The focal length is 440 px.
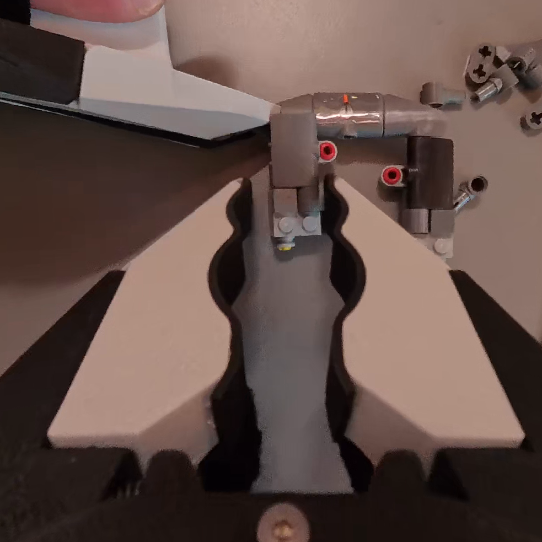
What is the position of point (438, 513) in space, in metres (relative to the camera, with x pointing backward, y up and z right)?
(-0.054, -0.027, 0.019)

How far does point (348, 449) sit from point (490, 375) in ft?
0.339

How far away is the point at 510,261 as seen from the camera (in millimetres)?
161

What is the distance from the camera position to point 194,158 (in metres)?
0.160

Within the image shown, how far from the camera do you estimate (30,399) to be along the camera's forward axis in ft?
0.235

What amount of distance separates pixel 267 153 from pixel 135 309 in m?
0.093

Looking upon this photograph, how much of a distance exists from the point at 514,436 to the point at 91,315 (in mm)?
72

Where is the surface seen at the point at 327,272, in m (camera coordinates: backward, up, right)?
(-0.162, 0.001, 0.021)

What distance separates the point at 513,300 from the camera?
6.37 inches

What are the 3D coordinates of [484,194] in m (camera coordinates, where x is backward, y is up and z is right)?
(-0.159, 0.029, 0.080)

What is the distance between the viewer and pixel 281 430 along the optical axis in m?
0.166

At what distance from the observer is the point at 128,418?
0.068 meters

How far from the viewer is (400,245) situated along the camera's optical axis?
0.327ft

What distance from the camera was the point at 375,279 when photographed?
3.58 inches

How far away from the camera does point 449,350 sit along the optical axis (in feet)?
0.251
